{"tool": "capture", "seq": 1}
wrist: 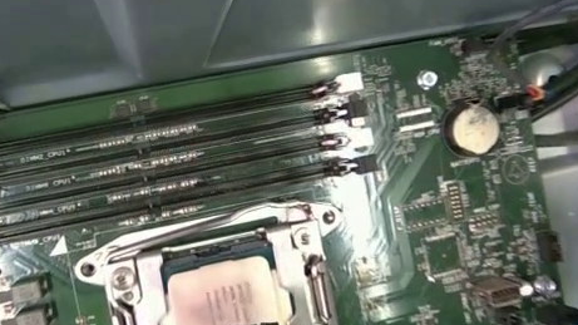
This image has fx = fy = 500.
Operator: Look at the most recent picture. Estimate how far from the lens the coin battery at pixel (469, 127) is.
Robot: 199 mm
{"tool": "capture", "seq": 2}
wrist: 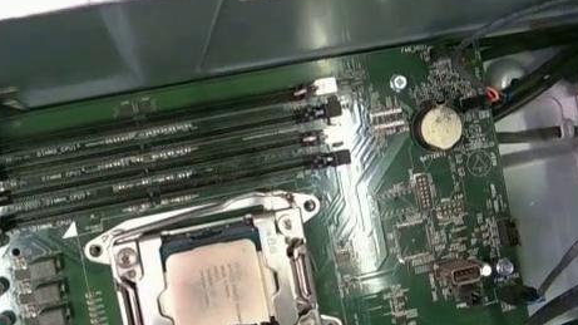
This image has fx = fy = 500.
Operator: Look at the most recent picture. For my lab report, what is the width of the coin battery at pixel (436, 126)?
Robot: 24 mm
